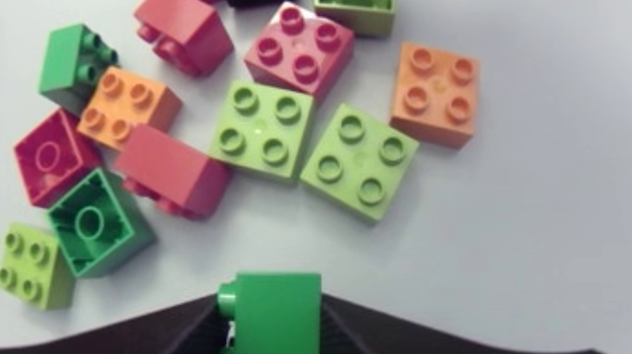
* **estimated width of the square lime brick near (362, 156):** 0.03 m
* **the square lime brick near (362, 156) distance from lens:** 0.14 m
